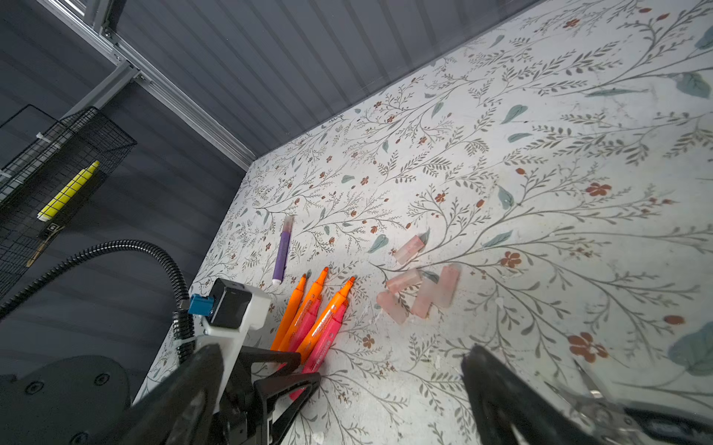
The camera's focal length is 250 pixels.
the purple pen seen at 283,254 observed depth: 45 centimeters
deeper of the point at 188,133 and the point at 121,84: the point at 188,133
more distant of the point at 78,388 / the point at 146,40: the point at 146,40
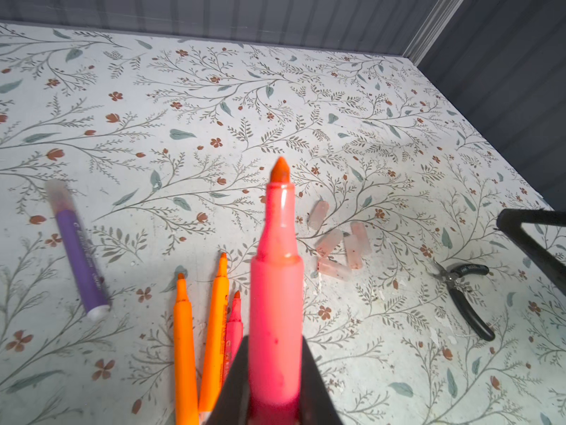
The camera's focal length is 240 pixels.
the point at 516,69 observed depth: 53 centimeters
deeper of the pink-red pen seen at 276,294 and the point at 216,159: the point at 216,159
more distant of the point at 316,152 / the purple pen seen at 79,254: the point at 316,152
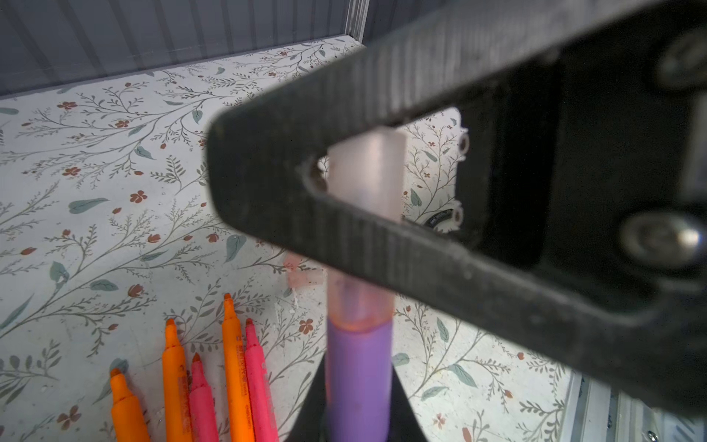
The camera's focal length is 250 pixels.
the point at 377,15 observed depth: 66 centimeters
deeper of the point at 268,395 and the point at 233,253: the point at 233,253
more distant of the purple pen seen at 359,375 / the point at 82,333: the point at 82,333
